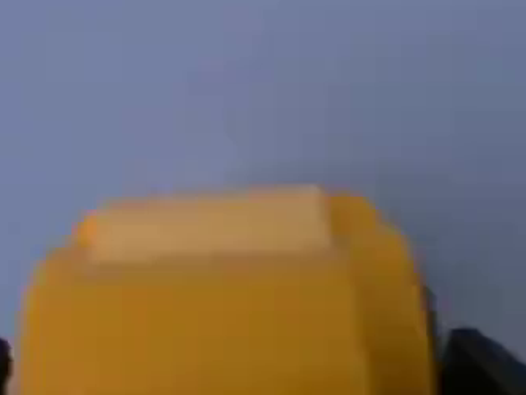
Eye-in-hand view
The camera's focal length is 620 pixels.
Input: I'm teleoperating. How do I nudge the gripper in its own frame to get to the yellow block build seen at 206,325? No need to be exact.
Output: left by 0 inches, up by 1 inch and back by 1 inch
